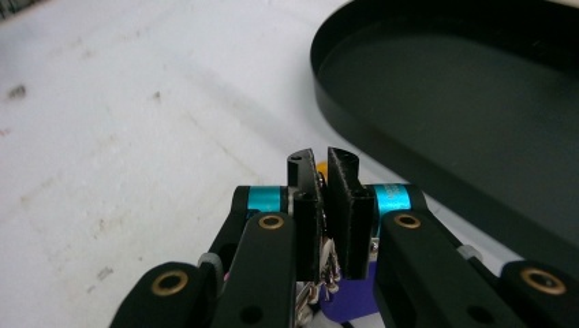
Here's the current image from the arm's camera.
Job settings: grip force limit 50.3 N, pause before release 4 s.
How much farther than the spot at pixel (574,212) is the spot at pixel (146,205) from the camera?
4.2 cm
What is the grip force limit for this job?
50.3 N
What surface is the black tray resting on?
A white, marked tabletop
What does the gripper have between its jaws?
It seems to be holding some small silver metal pieces, like a chain or key rings, with something purple and something orange close by.
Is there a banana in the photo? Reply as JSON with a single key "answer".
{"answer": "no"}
Who is nearer to the camera, the spot at pixel (339,258) or the purple tag at (348,304)?
the spot at pixel (339,258)
